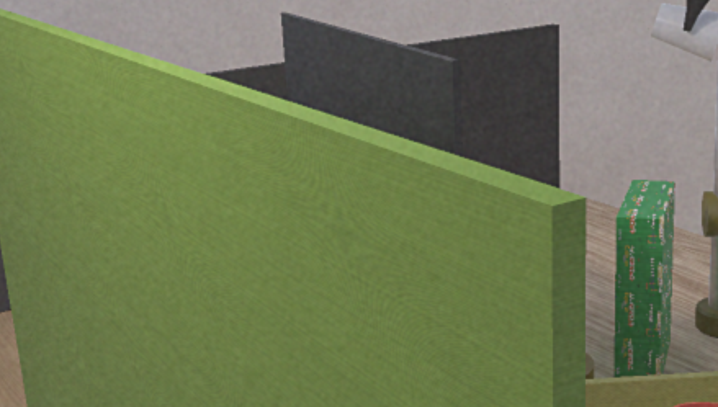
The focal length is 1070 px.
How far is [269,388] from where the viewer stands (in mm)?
811

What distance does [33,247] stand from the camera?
1.47m

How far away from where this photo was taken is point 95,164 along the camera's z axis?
1.11m

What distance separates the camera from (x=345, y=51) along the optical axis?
127.0 centimetres

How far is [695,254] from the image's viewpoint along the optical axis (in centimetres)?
179.0

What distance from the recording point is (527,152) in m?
2.15

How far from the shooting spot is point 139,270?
1049 millimetres

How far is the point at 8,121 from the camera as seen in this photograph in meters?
1.45

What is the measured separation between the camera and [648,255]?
1.28 m
